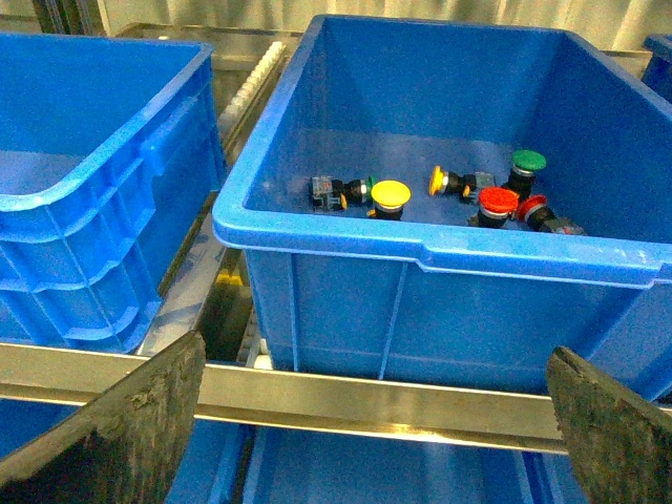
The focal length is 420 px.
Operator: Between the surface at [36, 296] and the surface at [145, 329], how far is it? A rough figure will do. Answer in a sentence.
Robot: Measured point to point, the surface at [145, 329] and the surface at [36, 296] are 9 cm apart.
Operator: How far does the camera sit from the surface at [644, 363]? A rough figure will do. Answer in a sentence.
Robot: Looking through the camera, the surface at [644, 363] is about 29 cm away.
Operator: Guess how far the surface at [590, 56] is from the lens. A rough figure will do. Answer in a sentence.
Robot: The surface at [590, 56] has a depth from the camera of 49 cm.
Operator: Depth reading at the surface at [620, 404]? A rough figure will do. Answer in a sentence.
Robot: The surface at [620, 404] is at a depth of 8 cm.
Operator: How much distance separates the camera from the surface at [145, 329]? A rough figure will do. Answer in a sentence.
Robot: The depth of the surface at [145, 329] is 36 cm.
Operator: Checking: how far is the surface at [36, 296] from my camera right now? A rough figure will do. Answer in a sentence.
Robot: Looking through the camera, the surface at [36, 296] is about 29 cm away.
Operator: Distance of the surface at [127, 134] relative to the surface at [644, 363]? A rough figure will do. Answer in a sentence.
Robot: A string stretched from the surface at [644, 363] to the surface at [127, 134] would measure 41 cm.
